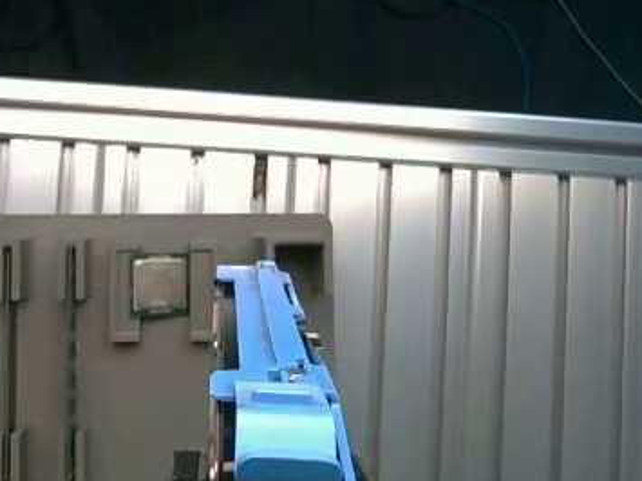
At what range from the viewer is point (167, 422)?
0.424 metres

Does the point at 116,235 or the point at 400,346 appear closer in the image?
the point at 116,235

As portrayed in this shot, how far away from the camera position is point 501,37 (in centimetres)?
138.0

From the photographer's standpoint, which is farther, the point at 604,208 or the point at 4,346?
the point at 604,208

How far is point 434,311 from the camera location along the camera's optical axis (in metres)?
0.471

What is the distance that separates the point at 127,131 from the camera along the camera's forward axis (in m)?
0.433

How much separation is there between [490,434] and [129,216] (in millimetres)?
267

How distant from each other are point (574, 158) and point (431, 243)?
0.111 metres

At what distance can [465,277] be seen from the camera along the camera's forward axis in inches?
18.73

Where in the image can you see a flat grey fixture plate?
(42, 308)

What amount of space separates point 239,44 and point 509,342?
945 mm

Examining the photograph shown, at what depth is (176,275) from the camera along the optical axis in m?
0.422

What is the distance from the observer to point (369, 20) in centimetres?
133.0

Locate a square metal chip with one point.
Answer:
[156,284]

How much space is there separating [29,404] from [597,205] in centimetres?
38.2

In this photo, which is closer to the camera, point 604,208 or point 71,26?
point 604,208

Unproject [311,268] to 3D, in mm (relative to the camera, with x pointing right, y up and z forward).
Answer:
(-6, -17, 438)

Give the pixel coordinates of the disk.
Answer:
[277, 369]

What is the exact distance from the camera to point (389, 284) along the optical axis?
1.525ft

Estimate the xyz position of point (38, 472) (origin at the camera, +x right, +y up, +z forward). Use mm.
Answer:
(-165, -137, 407)
